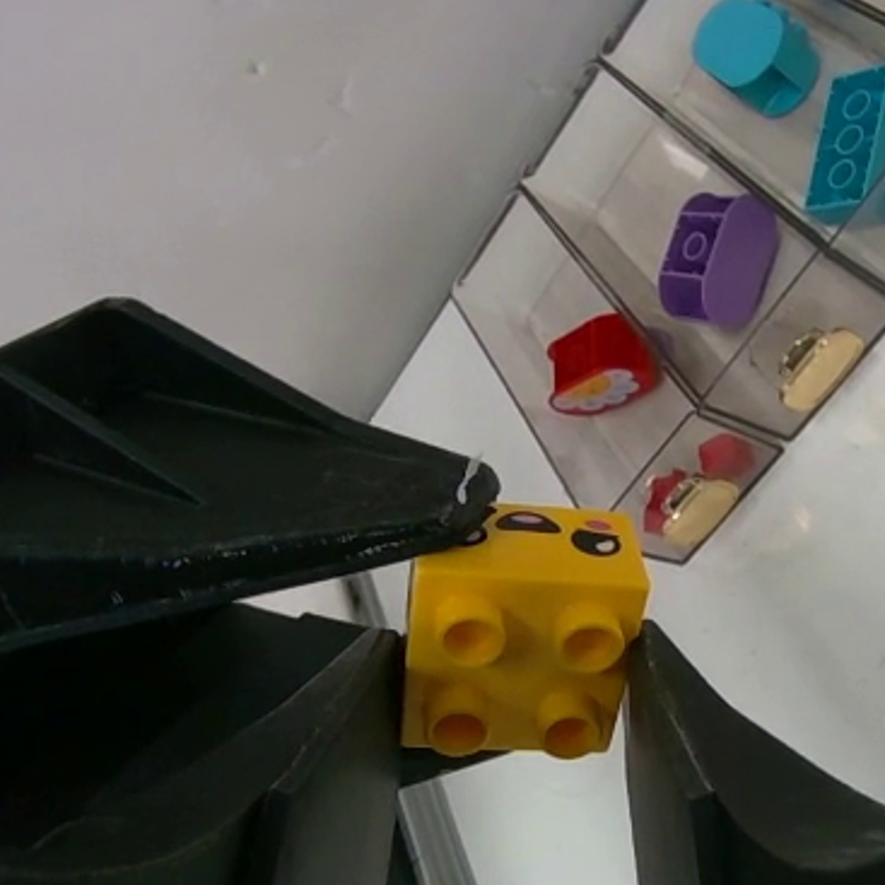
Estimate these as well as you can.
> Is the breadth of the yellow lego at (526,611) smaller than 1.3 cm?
No.
